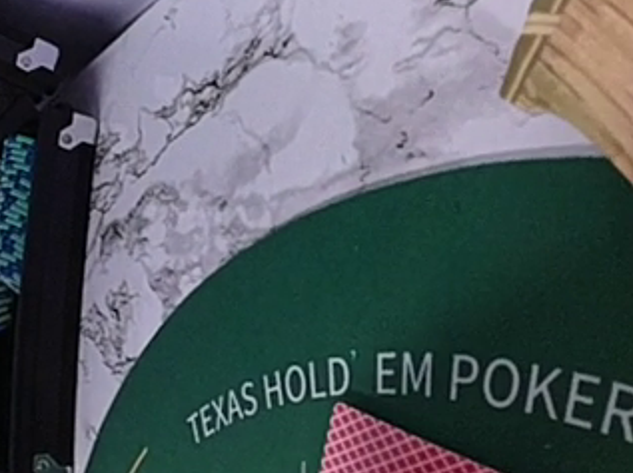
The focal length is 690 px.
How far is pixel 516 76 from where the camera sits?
11.5cm

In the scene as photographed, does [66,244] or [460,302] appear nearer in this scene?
[460,302]

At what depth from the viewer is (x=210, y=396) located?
0.230 meters

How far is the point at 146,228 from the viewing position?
0.958 ft

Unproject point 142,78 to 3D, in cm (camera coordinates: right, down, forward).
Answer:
(-8.5, -7.6, 32.2)

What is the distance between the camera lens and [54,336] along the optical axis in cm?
33.0

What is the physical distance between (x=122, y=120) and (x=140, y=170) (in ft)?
0.142

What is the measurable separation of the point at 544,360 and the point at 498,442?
2.1 cm

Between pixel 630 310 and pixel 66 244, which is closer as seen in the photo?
pixel 630 310

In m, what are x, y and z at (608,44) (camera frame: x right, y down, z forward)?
(0.048, -0.031, 0.103)

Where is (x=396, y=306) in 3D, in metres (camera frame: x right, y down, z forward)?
(0.020, 0.017, 0.169)

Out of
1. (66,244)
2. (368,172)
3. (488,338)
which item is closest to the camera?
(488,338)

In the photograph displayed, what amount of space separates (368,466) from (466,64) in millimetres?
102

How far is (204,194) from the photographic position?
25.6 centimetres

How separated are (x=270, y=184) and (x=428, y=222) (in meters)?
0.072

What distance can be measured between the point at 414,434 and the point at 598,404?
0.160 feet

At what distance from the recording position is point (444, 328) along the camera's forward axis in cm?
15.6

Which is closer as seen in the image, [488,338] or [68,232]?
[488,338]

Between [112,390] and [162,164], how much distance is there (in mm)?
105

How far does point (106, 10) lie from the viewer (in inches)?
14.41

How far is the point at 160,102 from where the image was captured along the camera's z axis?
0.300m

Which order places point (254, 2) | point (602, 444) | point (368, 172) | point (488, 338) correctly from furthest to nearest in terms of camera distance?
point (254, 2) → point (368, 172) → point (488, 338) → point (602, 444)

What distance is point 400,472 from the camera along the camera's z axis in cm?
15.6
